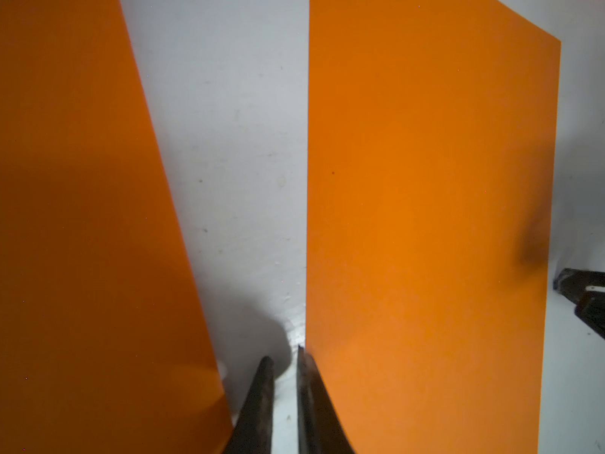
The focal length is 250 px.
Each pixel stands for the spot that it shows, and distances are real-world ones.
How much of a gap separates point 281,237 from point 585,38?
29.9 centimetres

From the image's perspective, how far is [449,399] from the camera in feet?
0.51

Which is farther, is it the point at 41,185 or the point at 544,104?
the point at 544,104

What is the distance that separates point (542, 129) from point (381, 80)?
0.15m

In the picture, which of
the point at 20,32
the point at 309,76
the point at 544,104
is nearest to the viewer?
the point at 20,32

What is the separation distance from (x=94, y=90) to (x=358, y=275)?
4.44 inches

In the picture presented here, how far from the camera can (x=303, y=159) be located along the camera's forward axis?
0.10m

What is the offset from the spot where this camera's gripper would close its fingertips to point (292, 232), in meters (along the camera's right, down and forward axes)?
(0.002, -0.047, 0.005)

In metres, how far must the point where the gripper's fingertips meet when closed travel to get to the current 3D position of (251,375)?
0.01

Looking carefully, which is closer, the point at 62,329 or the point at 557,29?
the point at 62,329

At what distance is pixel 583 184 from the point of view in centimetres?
23.1

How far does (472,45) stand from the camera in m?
0.15

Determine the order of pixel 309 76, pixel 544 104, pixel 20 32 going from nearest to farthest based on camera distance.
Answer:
1. pixel 20 32
2. pixel 309 76
3. pixel 544 104

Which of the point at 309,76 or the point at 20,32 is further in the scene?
the point at 309,76

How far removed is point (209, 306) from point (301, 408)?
0.05 meters

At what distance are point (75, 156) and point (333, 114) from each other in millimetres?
89

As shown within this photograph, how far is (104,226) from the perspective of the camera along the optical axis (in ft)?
0.23

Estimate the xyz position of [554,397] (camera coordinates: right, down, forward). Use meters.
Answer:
(0.208, 0.132, 0.228)

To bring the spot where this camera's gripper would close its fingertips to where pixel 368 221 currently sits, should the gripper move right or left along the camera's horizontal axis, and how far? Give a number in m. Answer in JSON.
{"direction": "right", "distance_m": 0.036}

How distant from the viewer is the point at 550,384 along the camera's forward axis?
22.3 cm

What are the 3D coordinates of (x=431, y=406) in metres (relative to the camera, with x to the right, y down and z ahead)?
(0.071, 0.093, 0.149)

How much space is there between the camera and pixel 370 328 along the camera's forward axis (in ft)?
0.40

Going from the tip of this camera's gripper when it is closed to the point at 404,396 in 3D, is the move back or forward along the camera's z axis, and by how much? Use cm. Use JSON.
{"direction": "forward", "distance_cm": 4.2}

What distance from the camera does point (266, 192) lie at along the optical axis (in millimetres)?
94

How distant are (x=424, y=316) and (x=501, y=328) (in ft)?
0.26

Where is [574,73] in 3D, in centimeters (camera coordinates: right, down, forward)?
(21.0, -11.1, 21.0)

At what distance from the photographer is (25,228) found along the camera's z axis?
6.2cm
